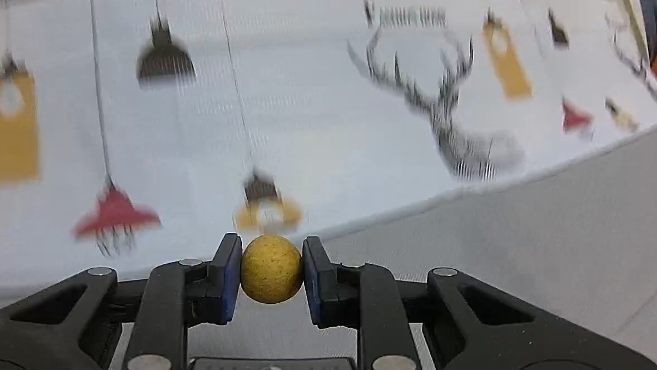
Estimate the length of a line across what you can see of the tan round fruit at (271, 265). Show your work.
True span ≈ 2.2 cm
Edges: (271, 235), (271, 303)
Apparent span = 303 - 235 = 68 px
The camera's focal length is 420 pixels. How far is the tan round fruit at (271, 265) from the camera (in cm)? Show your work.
Distance from the camera = focal length * true span / apparent span = 420 * 2.2 / 68 = 13.6 cm
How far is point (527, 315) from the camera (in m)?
0.068
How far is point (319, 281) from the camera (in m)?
0.104
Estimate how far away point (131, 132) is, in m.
0.377
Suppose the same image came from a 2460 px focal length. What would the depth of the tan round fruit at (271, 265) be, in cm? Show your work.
Distance from the camera = focal length * true span / apparent span = 2460 * 2.2 / 68 = 79.6 cm
